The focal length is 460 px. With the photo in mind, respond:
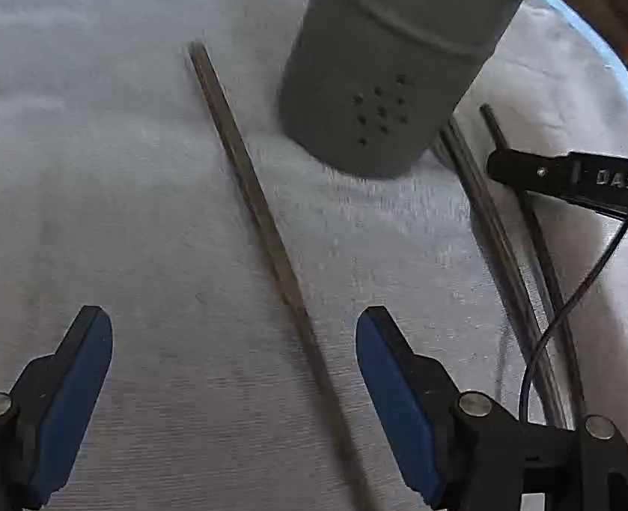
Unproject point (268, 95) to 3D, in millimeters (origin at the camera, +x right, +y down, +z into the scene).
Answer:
(-19, -71, 195)

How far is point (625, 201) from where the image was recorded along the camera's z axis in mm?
146

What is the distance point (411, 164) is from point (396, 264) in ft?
0.155

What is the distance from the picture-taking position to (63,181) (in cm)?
14.0

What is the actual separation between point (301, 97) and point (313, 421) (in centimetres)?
12.0

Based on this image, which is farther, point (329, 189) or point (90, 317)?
point (329, 189)

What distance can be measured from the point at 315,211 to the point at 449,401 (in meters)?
0.108

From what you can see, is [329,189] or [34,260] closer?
[34,260]

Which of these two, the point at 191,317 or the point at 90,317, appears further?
the point at 191,317

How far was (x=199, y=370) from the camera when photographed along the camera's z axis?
13.6 cm

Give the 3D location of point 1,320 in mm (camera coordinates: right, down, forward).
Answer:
(-92, 23, 114)

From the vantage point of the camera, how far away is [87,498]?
0.106 m

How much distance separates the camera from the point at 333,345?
6.21 inches

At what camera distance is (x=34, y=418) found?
0.210 ft

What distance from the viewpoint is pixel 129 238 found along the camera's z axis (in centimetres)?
14.3

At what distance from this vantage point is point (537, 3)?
1.404ft

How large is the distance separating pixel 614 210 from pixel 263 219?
142 millimetres
